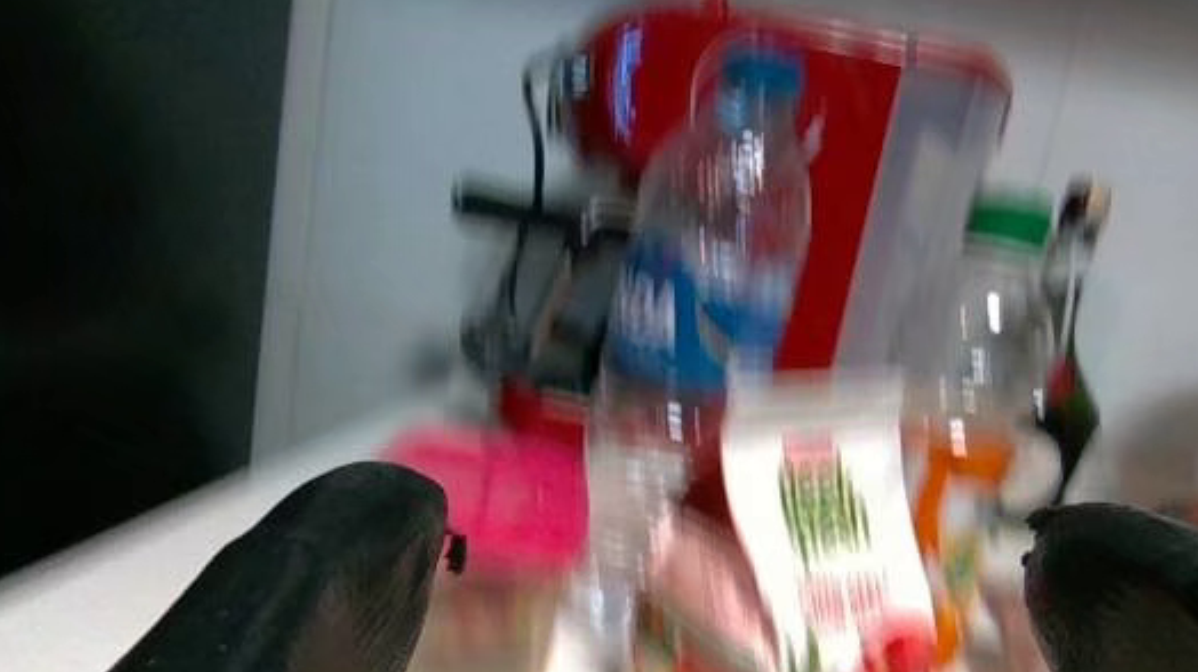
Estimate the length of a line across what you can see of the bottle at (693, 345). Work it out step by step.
Physical size ≈ 22.1 cm
Opposite edges: (617, 671), (763, 48)
Size in pixels = √((763 − 617)² + (671 − 48)²) = 640 px
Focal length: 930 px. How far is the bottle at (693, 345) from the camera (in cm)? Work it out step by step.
Depth = focal length × physical size / size in pixels = 930 × 22.1 / 640 = 32.1 cm
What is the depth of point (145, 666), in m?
0.061
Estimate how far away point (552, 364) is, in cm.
58.5
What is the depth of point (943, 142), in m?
0.512
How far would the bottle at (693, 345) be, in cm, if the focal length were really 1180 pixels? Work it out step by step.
Depth = focal length × physical size / size in pixels = 1180 × 22.1 / 640 = 40.7 cm
